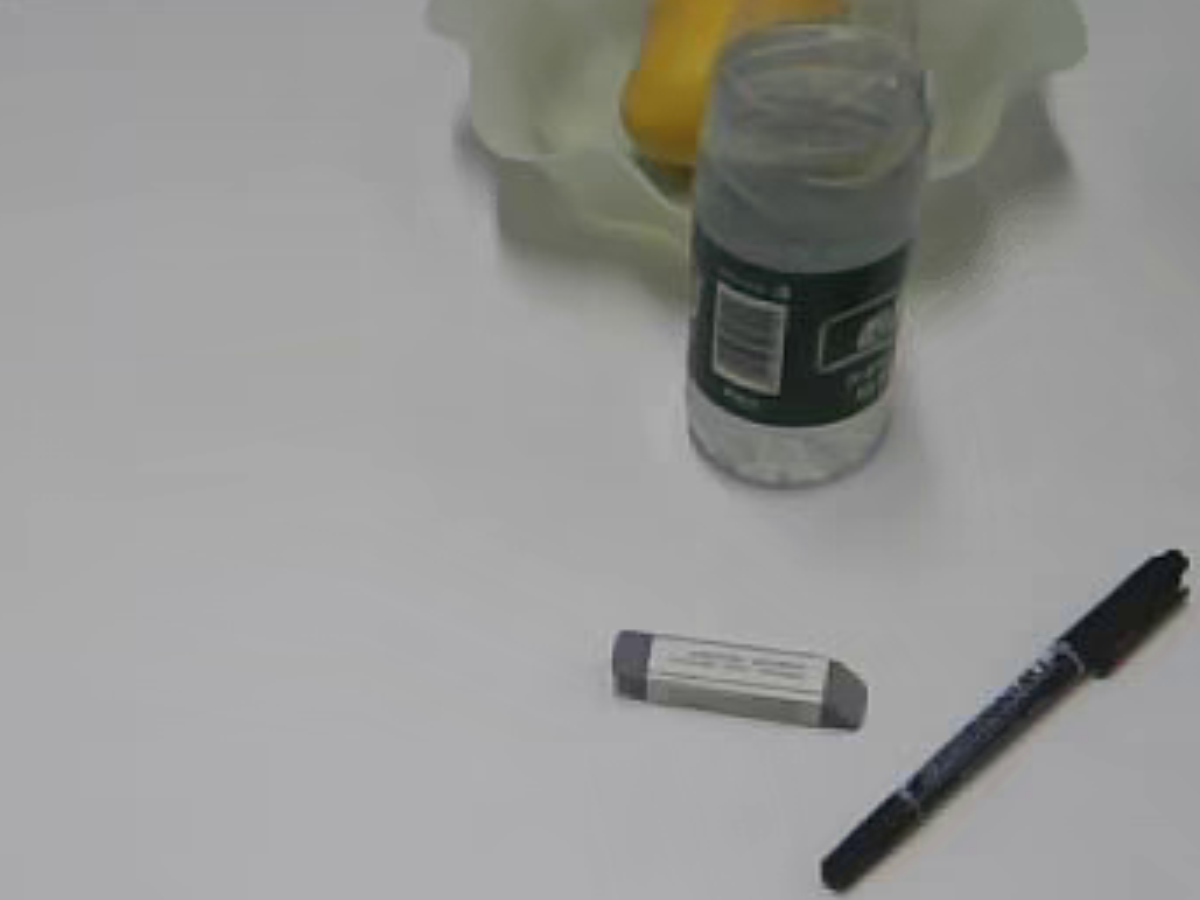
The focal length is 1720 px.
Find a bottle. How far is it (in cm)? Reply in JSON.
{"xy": [813, 141], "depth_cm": 41.1}
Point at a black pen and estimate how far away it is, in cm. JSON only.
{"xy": [1093, 649], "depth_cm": 44.2}
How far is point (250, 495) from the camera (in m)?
0.50
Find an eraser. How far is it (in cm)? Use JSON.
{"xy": [806, 688], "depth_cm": 43.4}
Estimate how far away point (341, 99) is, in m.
0.63
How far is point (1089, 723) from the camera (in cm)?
43.6
